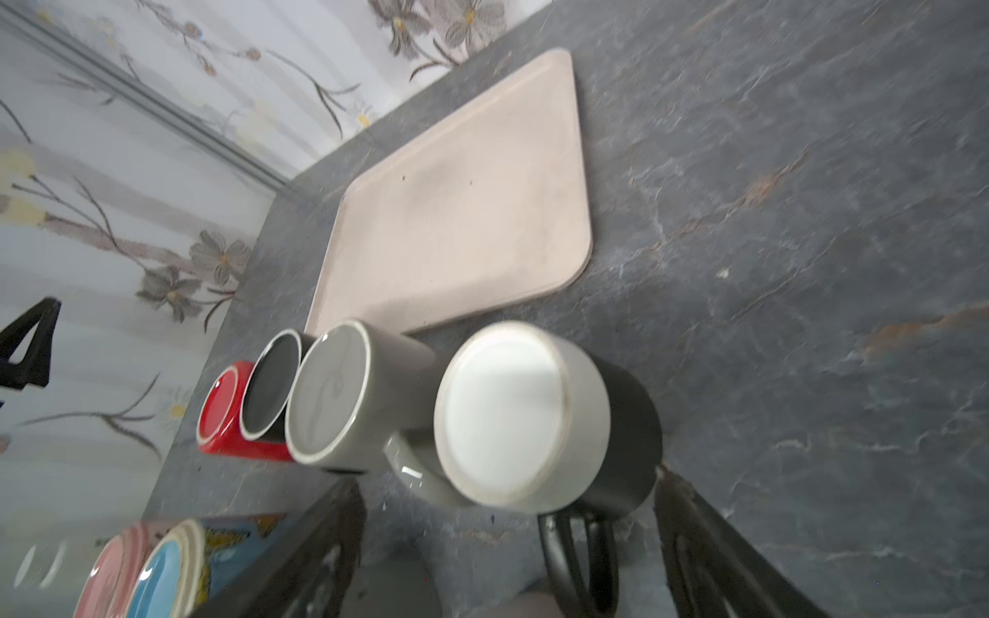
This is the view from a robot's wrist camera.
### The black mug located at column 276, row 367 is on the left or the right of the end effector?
left

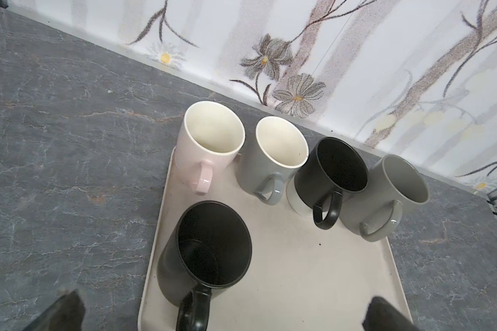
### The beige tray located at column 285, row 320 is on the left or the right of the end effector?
right

